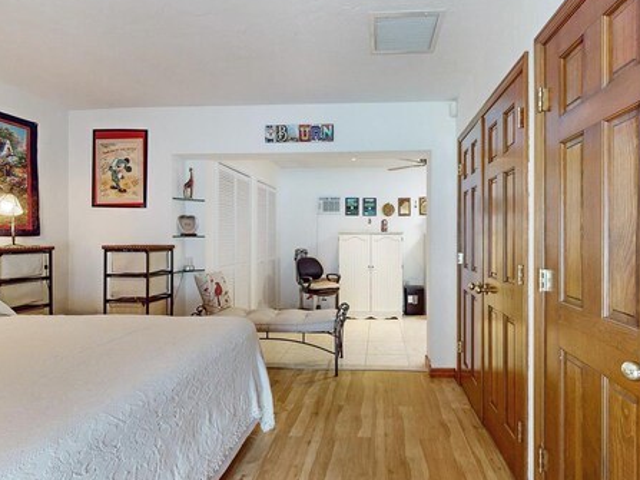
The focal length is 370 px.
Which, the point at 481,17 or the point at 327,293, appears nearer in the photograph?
the point at 481,17

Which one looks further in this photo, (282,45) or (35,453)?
(282,45)

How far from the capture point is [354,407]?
2.71 meters

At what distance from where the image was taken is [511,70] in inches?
69.2

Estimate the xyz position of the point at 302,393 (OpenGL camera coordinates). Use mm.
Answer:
(-116, -1227, -3006)

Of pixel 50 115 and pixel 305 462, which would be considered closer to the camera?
pixel 305 462

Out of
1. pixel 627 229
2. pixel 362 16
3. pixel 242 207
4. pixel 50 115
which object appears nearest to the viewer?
pixel 627 229

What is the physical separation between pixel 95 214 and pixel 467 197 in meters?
3.46

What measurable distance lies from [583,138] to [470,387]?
2102 mm

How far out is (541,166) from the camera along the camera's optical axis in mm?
1446

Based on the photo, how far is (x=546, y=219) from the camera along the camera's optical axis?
4.60 ft

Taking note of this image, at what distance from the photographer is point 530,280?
1.55 m

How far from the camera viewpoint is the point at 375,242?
18.4 ft

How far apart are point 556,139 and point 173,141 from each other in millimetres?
3324

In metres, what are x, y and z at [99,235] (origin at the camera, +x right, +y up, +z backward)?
(-2.09, 0.04, -3.83)

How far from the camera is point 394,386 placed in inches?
121

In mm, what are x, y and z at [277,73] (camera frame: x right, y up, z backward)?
(-301, 1241, -2793)

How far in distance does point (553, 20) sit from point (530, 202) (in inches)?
28.4

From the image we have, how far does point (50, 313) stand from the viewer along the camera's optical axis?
3260 millimetres

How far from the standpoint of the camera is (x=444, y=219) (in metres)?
3.22

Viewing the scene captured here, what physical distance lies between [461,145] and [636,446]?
245 centimetres

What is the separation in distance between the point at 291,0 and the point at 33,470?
2.07 meters

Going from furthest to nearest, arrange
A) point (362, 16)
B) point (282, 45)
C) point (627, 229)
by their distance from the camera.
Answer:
point (282, 45) → point (362, 16) → point (627, 229)
